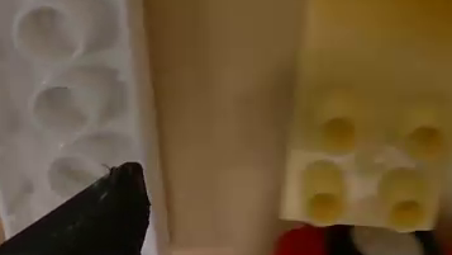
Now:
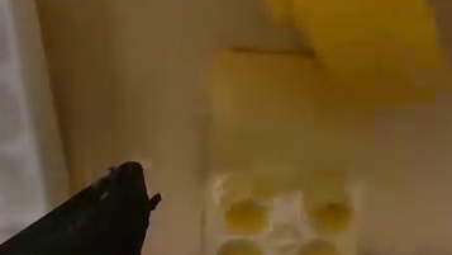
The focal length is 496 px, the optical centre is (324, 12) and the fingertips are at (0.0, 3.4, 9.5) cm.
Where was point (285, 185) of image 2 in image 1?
[377, 106]
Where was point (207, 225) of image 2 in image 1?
[293, 143]
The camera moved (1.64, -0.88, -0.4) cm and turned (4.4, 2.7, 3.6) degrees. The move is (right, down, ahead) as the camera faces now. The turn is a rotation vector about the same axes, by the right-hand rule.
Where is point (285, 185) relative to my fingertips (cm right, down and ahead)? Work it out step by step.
In image 1: (377, 106)
Lens distortion: small
Corrected for the turn = (377, 106) rotated by (-4.4, -2.7, -3.6) degrees = (361, 143)
Disparity in x = 361 - 285 = 76 px
Pixels from centre = 361 - 324 = 37 px
Depth = (focal length * move right - pixels from centre * move ahead) / disparity = (496 * 1.64 - 37 * (-0.4)) / 76 = (813.44 - (-14.8)) / 76 = 828.24 / 76 = 10.9 cm
Right of the camera = (x - centre x) * depth / focal length = (285 - 324) * 10.9 / 496 = -0.9 cm
Down from the camera = (y - centre y) * depth / focal length = (185 - 12) * 10.9 / 496 = 3.8 cm
Offset = (right, down, depth) - fingertips = (-0.9, 3.8, 10.9) - (0.0, 3.4, 9.5) = (-0.9, 0.4, 1.4) cm
Between the fingers? maybe
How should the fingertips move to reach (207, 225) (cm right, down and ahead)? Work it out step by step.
In image 1: (293, 143)
Lens distortion: small
Corrected for the turn = (293, 143) rotated by (-4.4, -2.7, -3.6) degrees = (278, 188)
Disparity in x = 278 - 207 = 71 px
Pixels from centre = 278 - 324 = -46 px
Depth = (focal length * move right - pixels from centre * move ahead) / disparity = (496 * 1.64 - (-46) * (-0.4)) / 71 = (813.44 - 18.4) / 71 = 795.04 / 71 = 11.2 cm
Right of the camera = (x - centre x) * depth / focal length = (207 - 324) * 11.2 / 496 = -2.6 cm
Down from the camera = (y - centre y) * depth / focal length = (225 - 12) * 11.2 / 496 = 4.8 cm
Offset = (right, down, depth) - fingertips = (-2.6, 4.8, 11.2) - (0.0, 3.4, 9.5) = (-2.6, 1.4, 1.7) cm
Between the fingers? no
